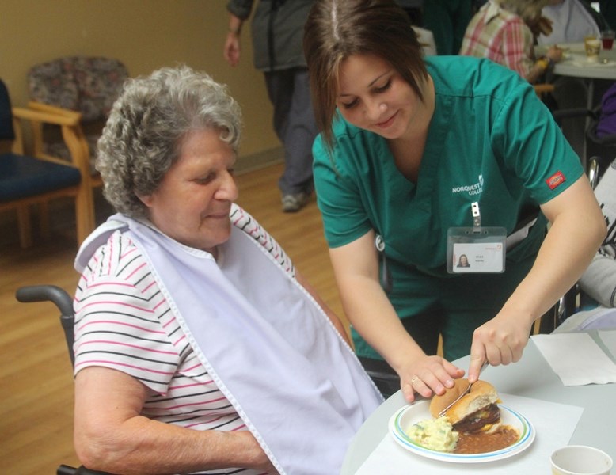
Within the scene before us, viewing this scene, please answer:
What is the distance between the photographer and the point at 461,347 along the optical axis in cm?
207

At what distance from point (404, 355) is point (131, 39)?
4.21 meters

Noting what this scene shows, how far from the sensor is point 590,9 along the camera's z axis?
18.9 ft

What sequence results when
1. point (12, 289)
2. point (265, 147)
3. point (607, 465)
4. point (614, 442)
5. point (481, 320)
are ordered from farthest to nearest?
point (265, 147) > point (12, 289) > point (481, 320) > point (614, 442) > point (607, 465)

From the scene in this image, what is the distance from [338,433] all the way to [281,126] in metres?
3.84

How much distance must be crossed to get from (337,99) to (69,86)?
353 centimetres

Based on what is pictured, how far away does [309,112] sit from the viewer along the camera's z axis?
5062 millimetres

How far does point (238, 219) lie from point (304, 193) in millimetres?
3365

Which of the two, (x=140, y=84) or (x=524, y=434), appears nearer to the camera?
(x=524, y=434)

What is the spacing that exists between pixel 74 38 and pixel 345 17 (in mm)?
3812

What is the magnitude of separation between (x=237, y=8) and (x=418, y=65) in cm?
358

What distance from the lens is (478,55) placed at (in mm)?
4691

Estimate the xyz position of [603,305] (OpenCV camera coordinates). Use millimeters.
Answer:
(680, 157, 1958)

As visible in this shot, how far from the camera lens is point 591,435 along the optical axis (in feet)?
4.35

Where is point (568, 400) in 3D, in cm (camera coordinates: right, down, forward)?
(44, 27, 144)

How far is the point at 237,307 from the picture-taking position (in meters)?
1.65

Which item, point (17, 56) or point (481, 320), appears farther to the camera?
point (17, 56)

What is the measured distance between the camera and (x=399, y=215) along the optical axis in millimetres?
1841

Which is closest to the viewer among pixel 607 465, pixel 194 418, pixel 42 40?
pixel 607 465

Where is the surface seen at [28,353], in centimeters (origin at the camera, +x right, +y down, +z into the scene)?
(-112, 46, 340)

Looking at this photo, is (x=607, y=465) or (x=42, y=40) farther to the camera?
(x=42, y=40)

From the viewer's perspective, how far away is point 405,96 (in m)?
1.61

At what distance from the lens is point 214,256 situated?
5.68 ft
